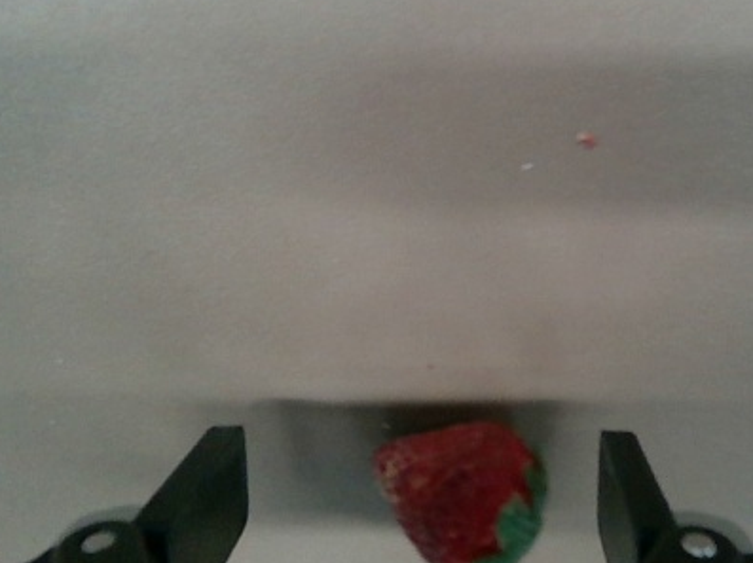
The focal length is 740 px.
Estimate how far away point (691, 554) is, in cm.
10.7
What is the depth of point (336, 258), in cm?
15.3
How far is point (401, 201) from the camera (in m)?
0.149
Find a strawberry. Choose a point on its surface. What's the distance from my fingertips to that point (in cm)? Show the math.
Where the fingertips would meet: pixel (428, 457), depth ≈ 16.4 cm
Strawberry: pixel (461, 486), depth ≈ 14.6 cm
Forward = object depth − fingertip depth = 14.6 − 16.4 = -1.8 cm
Right of the fingertips ≈ 0.8 cm
Down from the fingertips ≈ -0.1 cm
Distance = √(forward² + right² + down²) = √((-1.8)² + 0.8² + (-0.1)²) = 2.0 cm
